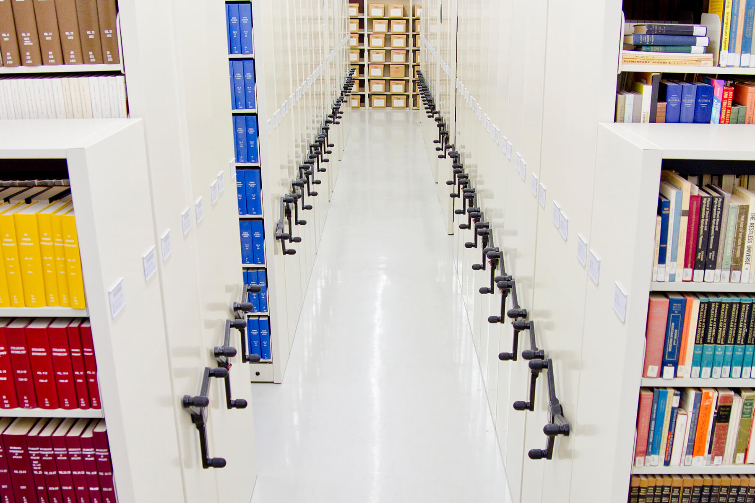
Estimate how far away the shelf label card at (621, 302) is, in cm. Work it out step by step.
Edges: (616, 282), (623, 322)
True size ≈ 10.1 cm
Size in the image = sqrt((623 - 616)^2 + (322 - 282)^2) = 41 px
Focal length ≈ 650 px
Distance from the camera = focal length * true size / size in the image = 650 * 10.1 / 41 = 160.1 cm
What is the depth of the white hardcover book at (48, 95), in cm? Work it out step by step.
Edges: (46, 77), (52, 118)
True size ≈ 11.8 cm
Size in the image = sqrt((52 - 46)^2 + (118 - 77)^2) = 41 px
Distance from the camera = focal length * true size / size in the image = 650 * 11.8 / 41 = 187.1 cm
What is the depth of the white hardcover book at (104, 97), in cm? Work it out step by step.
Edges: (102, 76), (107, 118)
True size ≈ 11.6 cm
Size in the image = sqrt((107 - 102)^2 + (118 - 76)^2) = 42 px
Distance from the camera = focal length * true size / size in the image = 650 * 11.6 / 42 = 179.5 cm
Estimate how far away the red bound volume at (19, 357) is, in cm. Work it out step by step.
Edges: (17, 318), (25, 408)
True size ≈ 23.2 cm
Size in the image = sqrt((25 - 17)^2 + (408 - 318)^2) = 90 px
Distance from the camera = focal length * true size / size in the image = 650 * 23.2 / 90 = 167.6 cm
